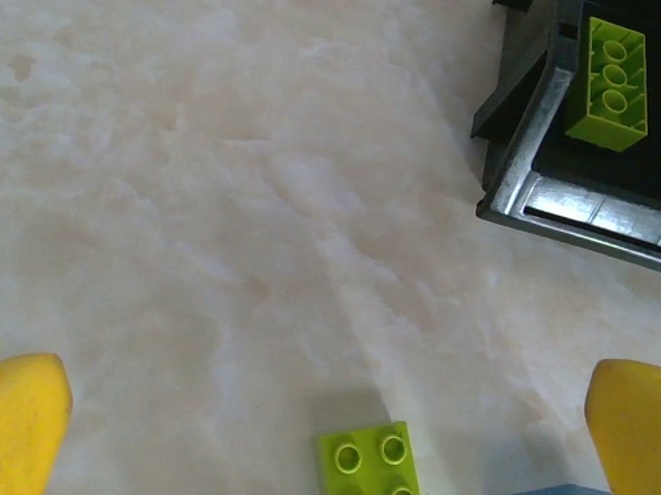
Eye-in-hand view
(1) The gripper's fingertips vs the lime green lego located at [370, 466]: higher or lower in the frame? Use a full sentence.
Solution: In the frame, the gripper's fingertips appear higher than the lime green lego located at [370, 466].
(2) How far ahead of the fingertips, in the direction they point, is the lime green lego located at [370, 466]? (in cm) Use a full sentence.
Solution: Only counting the approach direction, the lime green lego located at [370, 466] is forward of the fingertip plane by 4.8 centimeters.
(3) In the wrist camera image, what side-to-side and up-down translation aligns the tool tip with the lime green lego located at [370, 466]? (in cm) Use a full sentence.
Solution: To aim the arm at the lime green lego located at [370, 466], jog it 1.5 centimeters to the right and 8.8 centimeters down.
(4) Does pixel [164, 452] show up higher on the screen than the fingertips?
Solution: No.
